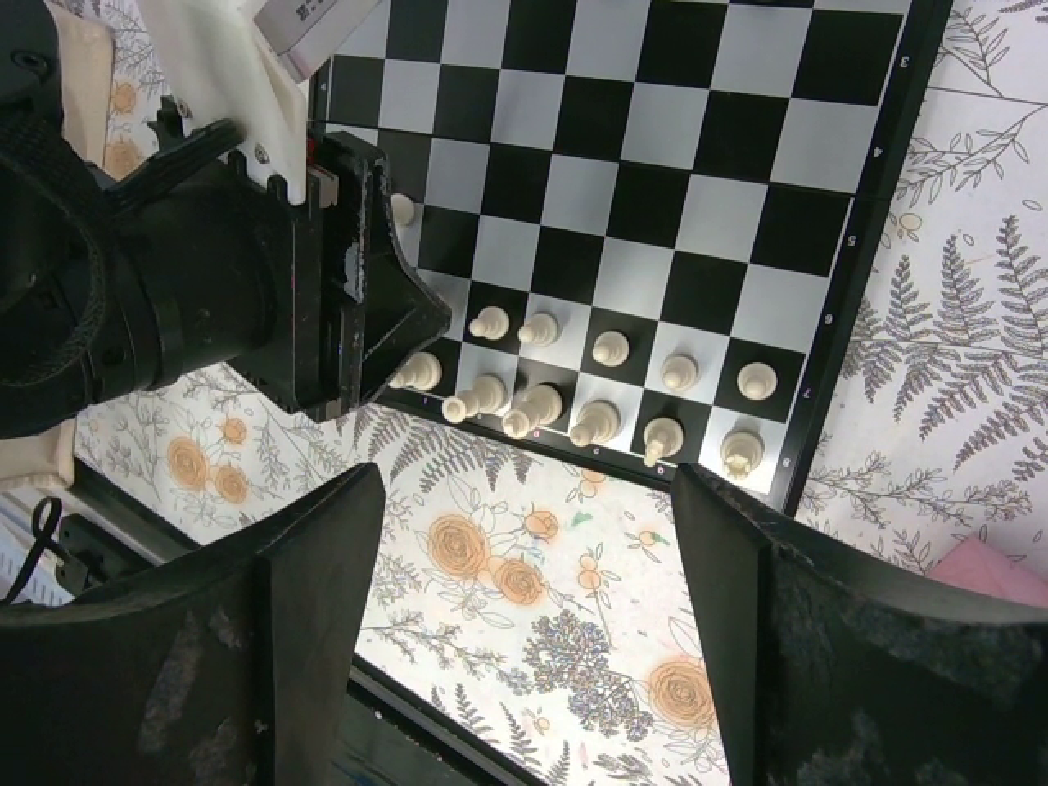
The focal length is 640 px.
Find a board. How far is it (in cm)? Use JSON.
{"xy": [667, 172], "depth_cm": 27.3}
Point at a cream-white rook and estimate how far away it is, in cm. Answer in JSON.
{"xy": [541, 405], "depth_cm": 30.4}
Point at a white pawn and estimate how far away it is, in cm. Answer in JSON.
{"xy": [485, 397], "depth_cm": 31.5}
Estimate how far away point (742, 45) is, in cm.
25.2
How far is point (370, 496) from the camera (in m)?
0.14
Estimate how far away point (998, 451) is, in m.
0.26
